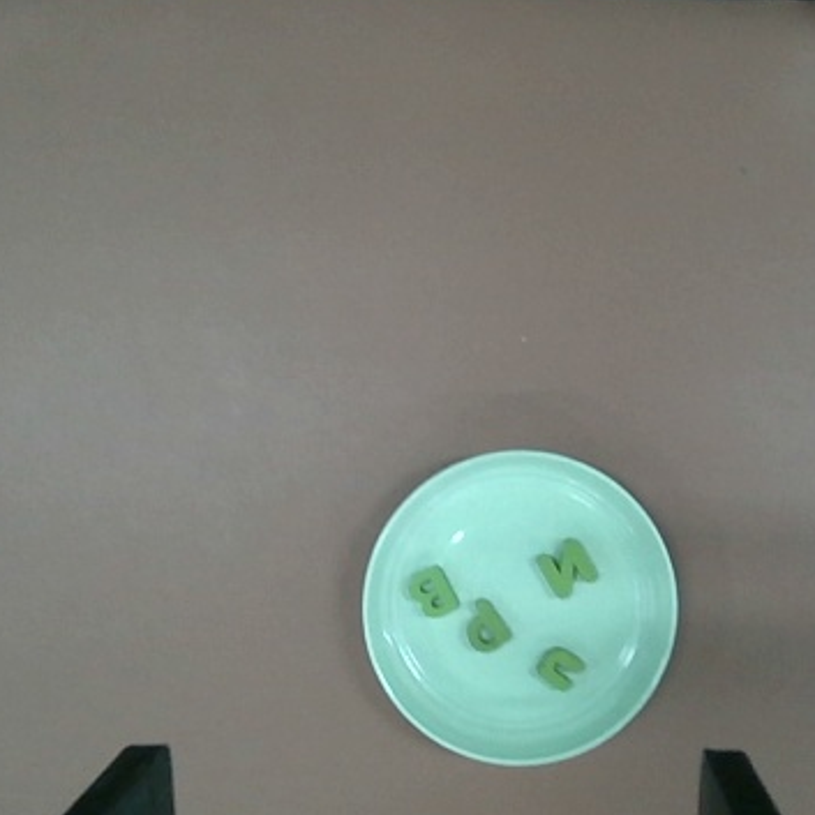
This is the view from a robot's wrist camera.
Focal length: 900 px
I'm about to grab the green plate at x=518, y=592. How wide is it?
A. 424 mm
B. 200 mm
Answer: B.
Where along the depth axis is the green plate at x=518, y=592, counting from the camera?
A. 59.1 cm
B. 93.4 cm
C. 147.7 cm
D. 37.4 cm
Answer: A.
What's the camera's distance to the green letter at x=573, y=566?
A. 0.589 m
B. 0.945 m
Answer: A.
